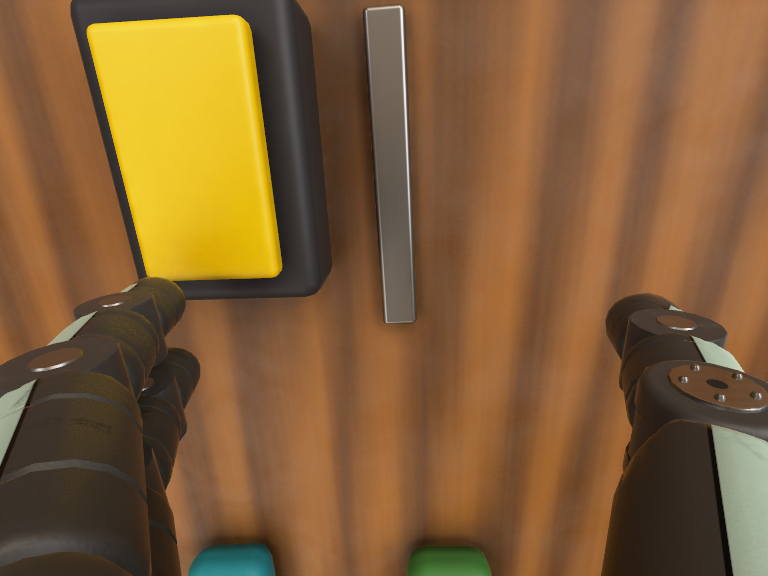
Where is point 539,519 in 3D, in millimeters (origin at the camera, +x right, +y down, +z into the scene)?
(112, 167, 283)

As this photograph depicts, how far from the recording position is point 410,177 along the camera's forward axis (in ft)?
0.67

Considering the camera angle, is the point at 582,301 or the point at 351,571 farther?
the point at 351,571

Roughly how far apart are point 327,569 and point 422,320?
0.735 feet

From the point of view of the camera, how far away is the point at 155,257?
17.0 cm

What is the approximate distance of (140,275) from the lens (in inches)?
7.34

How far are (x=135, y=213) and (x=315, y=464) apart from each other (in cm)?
19.8

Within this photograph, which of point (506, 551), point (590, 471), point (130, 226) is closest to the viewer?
point (130, 226)

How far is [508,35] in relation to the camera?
0.613ft

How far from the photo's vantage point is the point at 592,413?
253mm

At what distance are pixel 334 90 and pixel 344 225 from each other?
0.07m

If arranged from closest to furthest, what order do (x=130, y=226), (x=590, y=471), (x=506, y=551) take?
(x=130, y=226) → (x=590, y=471) → (x=506, y=551)

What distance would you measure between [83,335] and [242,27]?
0.12 m

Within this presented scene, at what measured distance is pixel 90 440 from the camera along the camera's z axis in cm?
6.1

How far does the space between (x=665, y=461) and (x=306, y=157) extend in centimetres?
15.7

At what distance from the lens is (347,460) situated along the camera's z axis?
10.73 inches

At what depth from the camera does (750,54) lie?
0.18 meters

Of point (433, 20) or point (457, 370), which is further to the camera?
point (457, 370)

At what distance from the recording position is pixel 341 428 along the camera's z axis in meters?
0.26

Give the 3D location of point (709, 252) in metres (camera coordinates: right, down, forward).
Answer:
(0.179, -0.020, 0.216)

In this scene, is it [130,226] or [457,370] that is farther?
[457,370]

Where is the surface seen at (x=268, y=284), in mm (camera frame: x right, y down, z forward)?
(-54, -2, 184)

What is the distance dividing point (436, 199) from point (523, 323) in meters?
0.09
